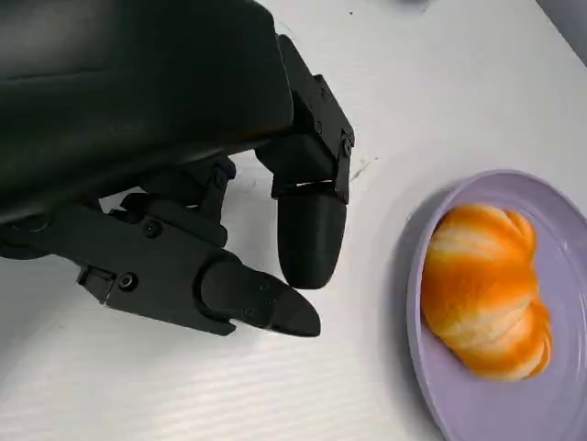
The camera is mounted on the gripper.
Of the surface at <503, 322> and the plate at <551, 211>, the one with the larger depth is the plate at <551, 211>.
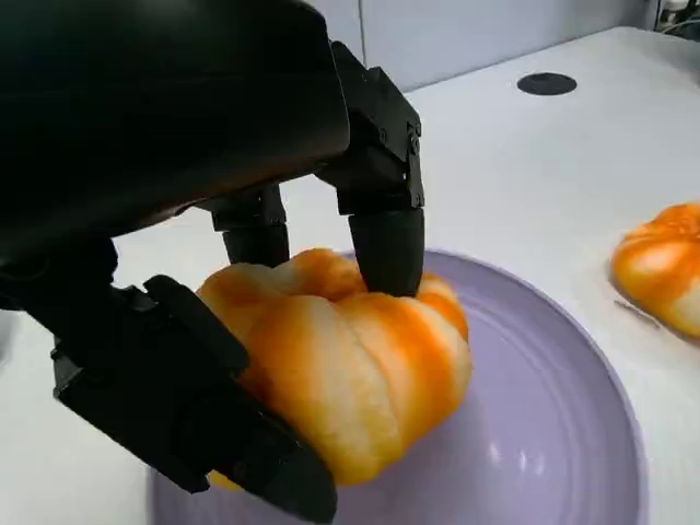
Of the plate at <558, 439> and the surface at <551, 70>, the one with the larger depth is the surface at <551, 70>.
